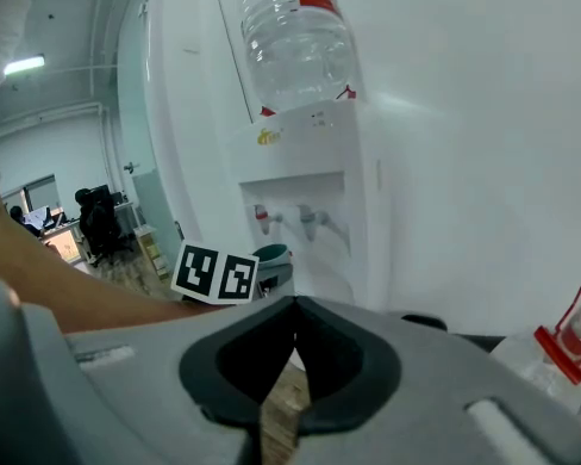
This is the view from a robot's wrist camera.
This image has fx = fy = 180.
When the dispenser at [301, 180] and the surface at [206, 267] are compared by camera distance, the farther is the dispenser at [301, 180].
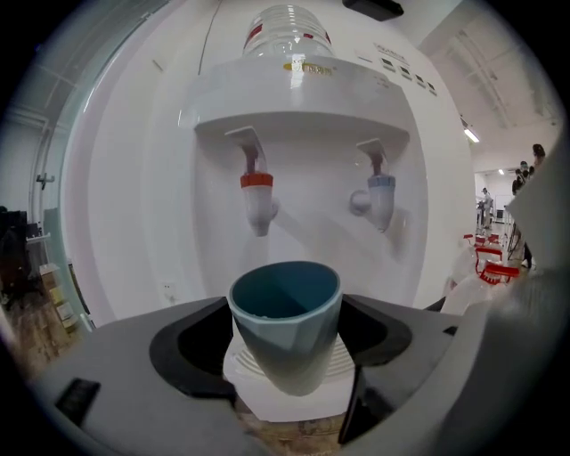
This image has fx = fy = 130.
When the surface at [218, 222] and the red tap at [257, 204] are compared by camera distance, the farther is the surface at [218, 222].
